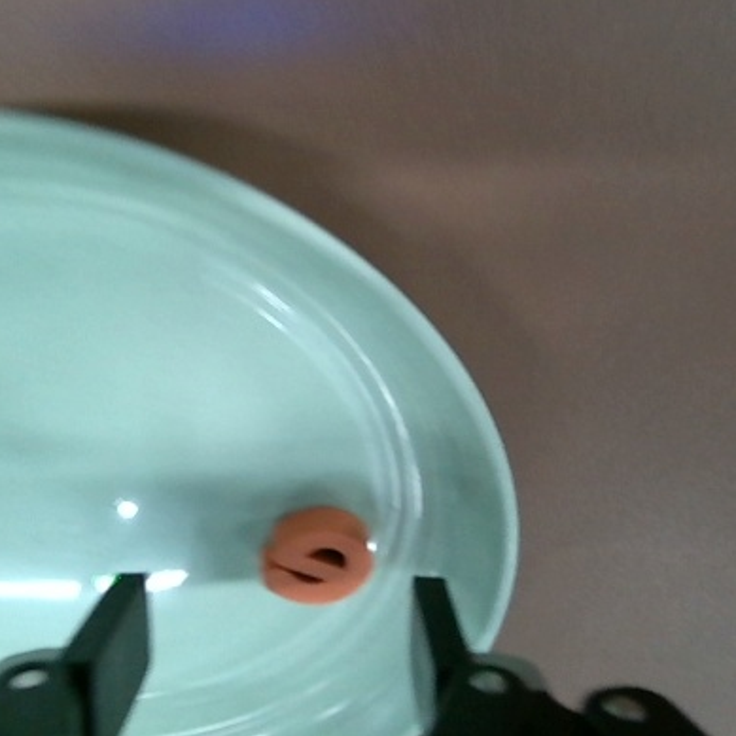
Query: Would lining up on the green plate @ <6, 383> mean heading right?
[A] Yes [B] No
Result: [B] No
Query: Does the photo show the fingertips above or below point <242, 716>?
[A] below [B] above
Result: [B] above
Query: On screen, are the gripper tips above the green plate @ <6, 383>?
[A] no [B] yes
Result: [A] no
